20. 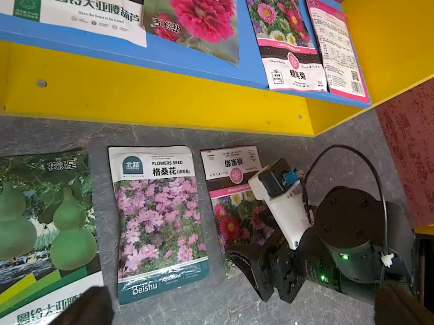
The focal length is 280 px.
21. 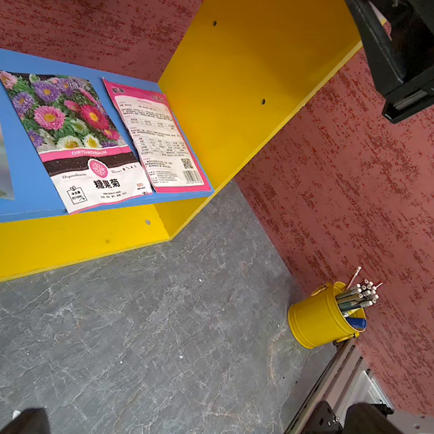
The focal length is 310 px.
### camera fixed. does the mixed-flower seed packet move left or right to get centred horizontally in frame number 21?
right

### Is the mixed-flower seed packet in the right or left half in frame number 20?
right

